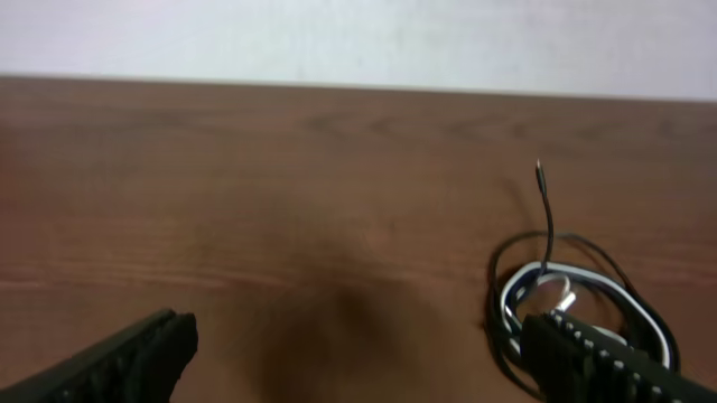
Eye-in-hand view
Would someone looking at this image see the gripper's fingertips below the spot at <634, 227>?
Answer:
yes
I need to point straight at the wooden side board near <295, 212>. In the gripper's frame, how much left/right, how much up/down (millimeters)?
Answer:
72 to the left, 113 down
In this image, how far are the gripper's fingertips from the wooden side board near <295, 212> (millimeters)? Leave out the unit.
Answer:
311
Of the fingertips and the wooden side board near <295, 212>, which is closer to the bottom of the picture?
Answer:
the fingertips
